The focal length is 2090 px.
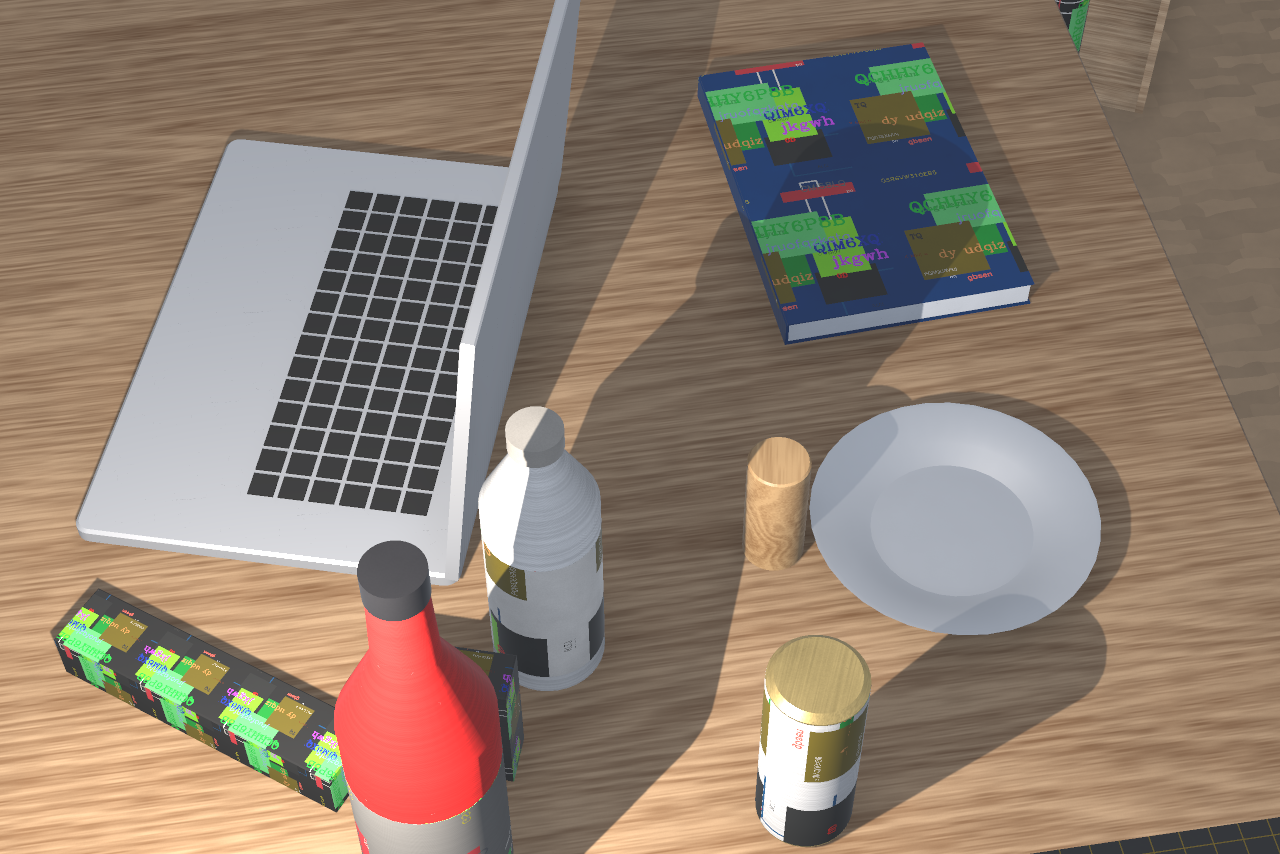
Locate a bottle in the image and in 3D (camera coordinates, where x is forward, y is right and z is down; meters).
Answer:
(543, 555), at (1.091, -0.050, 0.067)

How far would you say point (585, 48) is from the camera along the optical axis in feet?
5.07

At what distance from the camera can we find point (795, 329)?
1353 mm

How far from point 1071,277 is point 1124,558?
0.23 meters

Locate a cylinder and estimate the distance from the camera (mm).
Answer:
(776, 503), 1194 mm

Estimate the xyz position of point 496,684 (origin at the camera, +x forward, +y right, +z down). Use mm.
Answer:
(1095, -75, 135)

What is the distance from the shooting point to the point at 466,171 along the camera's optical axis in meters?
1.45

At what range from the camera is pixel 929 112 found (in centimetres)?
147.0

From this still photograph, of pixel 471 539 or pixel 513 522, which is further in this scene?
pixel 471 539

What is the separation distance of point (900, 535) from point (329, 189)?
46.8 centimetres

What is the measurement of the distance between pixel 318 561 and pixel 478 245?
270 millimetres

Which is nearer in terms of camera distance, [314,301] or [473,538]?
[473,538]

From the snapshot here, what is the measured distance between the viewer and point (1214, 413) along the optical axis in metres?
1.32

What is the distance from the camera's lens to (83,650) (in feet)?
3.84

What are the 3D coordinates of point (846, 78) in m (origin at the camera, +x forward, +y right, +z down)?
(1.493, 0.147, -0.248)

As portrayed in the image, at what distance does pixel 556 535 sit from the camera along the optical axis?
1086 mm

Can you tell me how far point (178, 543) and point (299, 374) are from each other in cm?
14.3

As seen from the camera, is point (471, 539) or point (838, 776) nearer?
point (838, 776)

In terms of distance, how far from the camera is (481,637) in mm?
1217
